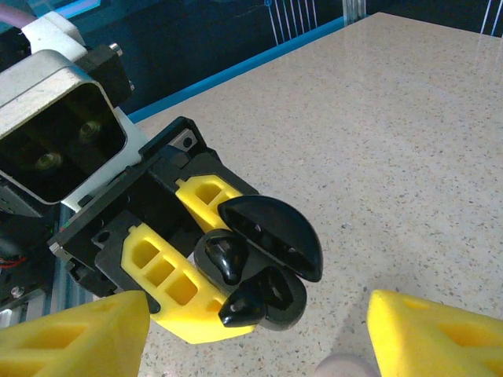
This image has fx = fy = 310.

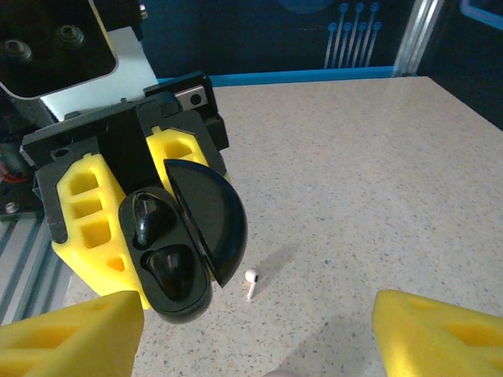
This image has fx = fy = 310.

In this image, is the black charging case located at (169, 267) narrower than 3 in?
yes
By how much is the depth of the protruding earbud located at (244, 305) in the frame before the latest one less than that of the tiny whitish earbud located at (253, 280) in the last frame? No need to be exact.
9 in
